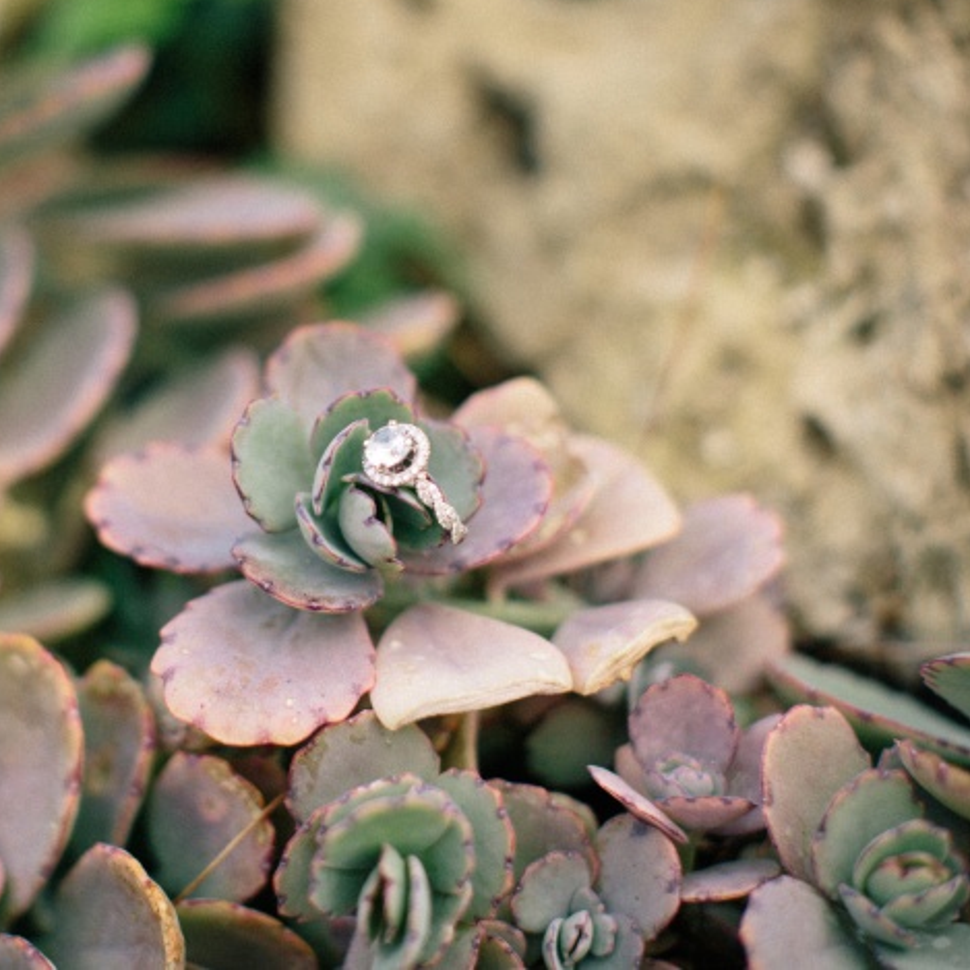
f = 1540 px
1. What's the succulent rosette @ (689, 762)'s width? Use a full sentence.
To fit around the succulent rosette @ (689, 762), the fingers should spread 1 inch.
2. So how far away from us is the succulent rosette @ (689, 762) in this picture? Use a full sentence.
The distance from the camera to the succulent rosette @ (689, 762) is 8 inches.
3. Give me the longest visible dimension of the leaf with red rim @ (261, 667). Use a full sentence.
The real-world length of the leaf with red rim @ (261, 667) comes to approximately 1 inch.
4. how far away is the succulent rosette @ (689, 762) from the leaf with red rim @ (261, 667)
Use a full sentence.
Between the leaf with red rim @ (261, 667) and the succulent rosette @ (689, 762), the distance is 2 inches.
